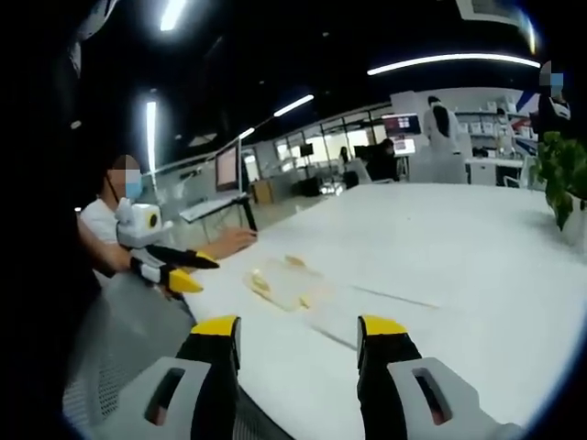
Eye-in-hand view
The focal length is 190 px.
Checking: how far is the point at (437, 315) from my camera right now in cm? Roughly is fine. Answer in JSON.
Answer: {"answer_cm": 20}
How far into the scene is the point at (325, 299), counting from the camera in cm? Roughly is fine. Answer in JSON.
Answer: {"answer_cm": 32}
I'd like to know the distance between the point at (188, 253) and the point at (201, 179). Measure in cm. Roughly is fine. Answer in JSON.
Answer: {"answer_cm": 540}
Seen from the camera, which is farther off, the point at (299, 149) or the point at (188, 253)? Answer in JSON.
Answer: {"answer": "point at (299, 149)"}
